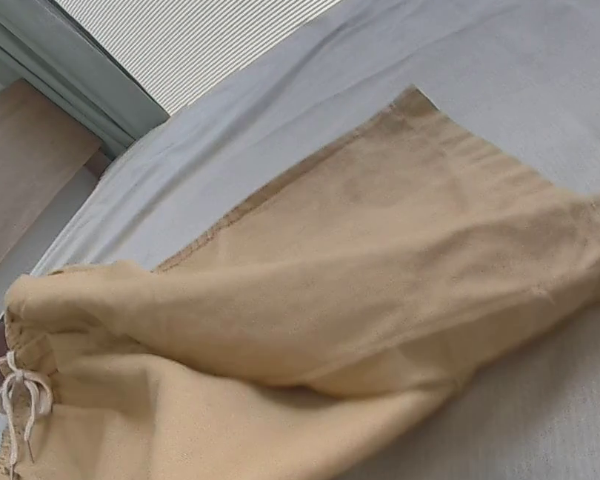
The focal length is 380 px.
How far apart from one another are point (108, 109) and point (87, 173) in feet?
0.77

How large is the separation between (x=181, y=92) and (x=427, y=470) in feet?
4.39

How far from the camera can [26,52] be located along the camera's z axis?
1005 mm

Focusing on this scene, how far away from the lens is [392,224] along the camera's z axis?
0.22 metres

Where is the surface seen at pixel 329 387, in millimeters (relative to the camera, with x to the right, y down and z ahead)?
(14, 56, 149)

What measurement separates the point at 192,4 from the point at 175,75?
23.9 centimetres

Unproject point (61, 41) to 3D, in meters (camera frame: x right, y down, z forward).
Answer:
(-0.686, -0.666, 1.006)

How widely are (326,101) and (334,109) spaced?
0.115ft

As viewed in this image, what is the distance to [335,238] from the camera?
0.25m

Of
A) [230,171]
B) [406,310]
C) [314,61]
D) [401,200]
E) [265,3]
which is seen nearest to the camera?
[406,310]

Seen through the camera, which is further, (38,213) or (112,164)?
(112,164)

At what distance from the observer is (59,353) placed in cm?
24.4

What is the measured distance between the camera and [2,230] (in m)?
0.84

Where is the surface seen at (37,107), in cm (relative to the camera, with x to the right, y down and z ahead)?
(-85.4, -50.1, 109.8)

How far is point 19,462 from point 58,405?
0.06 meters

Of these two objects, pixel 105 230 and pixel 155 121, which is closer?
pixel 105 230

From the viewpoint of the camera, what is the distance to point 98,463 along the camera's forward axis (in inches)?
7.50

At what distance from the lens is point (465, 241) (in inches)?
6.40

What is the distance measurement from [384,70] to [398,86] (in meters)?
0.06

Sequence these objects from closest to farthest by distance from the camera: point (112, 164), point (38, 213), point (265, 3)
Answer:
point (38, 213) < point (265, 3) < point (112, 164)

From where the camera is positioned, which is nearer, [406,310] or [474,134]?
[406,310]

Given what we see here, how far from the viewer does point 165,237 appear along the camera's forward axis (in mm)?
429

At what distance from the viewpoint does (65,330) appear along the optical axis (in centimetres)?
23.7
